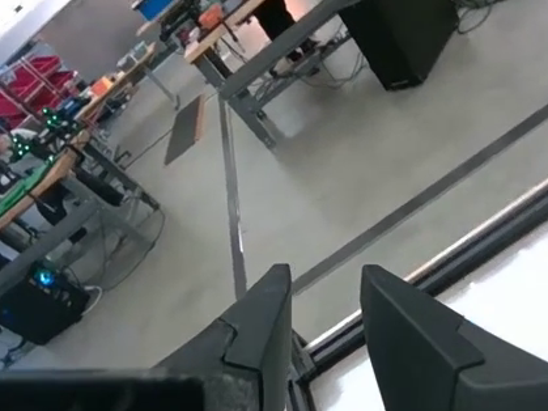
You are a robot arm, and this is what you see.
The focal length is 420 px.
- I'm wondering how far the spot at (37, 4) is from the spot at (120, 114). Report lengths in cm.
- 177.6 centimeters.
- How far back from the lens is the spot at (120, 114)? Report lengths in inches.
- 244.6 inches.
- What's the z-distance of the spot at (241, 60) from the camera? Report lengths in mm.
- 3023 millimeters.
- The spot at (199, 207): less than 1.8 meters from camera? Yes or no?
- No.
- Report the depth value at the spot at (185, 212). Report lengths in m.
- 3.220 meters.
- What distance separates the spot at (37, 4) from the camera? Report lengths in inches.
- 186.2 inches.
